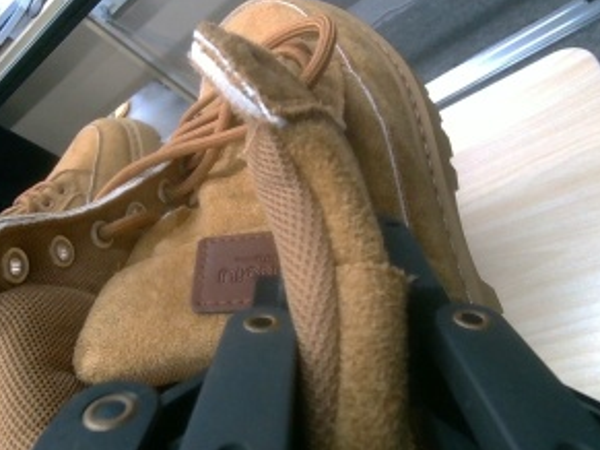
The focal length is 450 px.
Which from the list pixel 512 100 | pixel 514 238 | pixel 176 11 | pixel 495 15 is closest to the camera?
pixel 514 238

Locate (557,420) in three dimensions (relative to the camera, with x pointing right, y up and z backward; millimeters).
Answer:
(30, -23, -53)

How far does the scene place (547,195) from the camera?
348 millimetres

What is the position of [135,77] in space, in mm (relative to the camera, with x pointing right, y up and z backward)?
(-581, 520, -1566)

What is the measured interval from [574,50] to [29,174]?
1.24 metres

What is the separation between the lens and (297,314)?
74 millimetres

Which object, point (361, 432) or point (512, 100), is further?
point (512, 100)

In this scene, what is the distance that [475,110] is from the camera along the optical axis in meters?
0.42

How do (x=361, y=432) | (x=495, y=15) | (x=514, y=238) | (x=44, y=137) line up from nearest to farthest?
(x=361, y=432)
(x=514, y=238)
(x=495, y=15)
(x=44, y=137)

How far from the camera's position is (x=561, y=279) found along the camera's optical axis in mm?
318

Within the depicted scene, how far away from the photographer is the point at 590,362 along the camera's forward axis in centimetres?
29.0

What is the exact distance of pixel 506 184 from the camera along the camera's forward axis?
1.224ft

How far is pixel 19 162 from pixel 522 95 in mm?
1197

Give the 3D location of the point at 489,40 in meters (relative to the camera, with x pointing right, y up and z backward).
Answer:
(0.517, 0.503, -1.212)

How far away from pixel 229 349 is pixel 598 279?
1.047 ft

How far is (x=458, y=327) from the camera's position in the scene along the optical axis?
2.82 inches

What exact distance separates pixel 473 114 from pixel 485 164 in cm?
5.8

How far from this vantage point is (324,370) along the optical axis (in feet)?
0.23

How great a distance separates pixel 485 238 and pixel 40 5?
1.52 m

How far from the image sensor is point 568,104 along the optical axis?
1.207 ft

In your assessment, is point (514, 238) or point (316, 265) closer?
point (316, 265)

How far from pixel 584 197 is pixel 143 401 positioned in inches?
14.13

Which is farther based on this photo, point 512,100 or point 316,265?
point 512,100
